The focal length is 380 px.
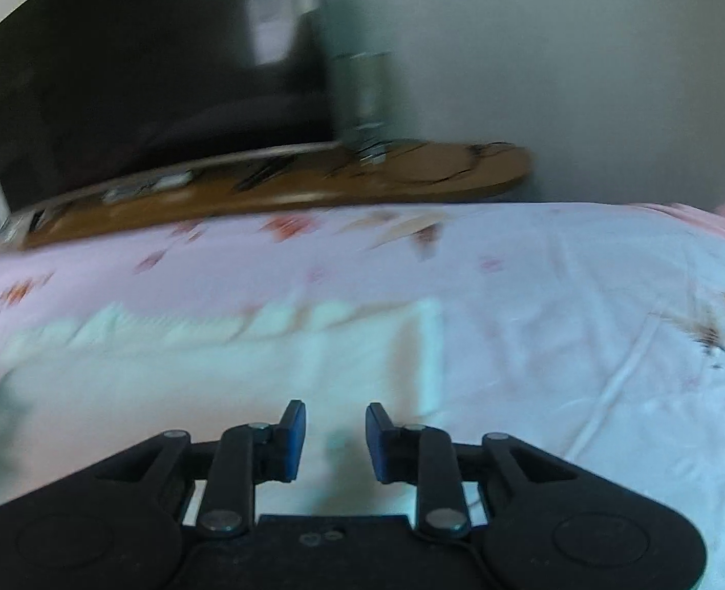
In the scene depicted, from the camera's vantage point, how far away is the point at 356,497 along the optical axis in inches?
6.18

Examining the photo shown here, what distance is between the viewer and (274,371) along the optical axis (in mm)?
228

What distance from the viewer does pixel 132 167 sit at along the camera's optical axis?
32.89 inches

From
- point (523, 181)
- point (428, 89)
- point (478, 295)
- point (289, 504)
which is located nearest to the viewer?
point (289, 504)

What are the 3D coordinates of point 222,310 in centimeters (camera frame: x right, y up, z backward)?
(-11.3, -1.2, -29.3)

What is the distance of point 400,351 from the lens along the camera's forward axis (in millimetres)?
236

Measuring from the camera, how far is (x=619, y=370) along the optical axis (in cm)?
21.4

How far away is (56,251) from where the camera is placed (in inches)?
17.44

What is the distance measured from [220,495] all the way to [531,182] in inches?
47.34

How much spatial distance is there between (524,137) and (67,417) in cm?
118.5

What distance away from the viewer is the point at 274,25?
65.0cm

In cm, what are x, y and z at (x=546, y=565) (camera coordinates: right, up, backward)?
(2.8, -3.9, -4.0)

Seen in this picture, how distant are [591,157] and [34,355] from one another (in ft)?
4.46

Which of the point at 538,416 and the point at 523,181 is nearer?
the point at 538,416

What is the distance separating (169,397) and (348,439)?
11.8 centimetres

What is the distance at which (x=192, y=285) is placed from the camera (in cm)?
32.8

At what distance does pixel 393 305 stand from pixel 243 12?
2.515ft

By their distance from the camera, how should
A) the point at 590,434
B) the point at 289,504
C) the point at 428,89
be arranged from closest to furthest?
the point at 289,504 < the point at 590,434 < the point at 428,89

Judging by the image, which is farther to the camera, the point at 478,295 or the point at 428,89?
the point at 428,89

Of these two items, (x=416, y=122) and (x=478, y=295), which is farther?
(x=416, y=122)

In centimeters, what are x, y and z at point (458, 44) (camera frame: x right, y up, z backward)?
(27.5, 69.2, -85.9)

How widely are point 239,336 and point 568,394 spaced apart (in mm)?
225

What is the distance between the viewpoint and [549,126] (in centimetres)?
95.9
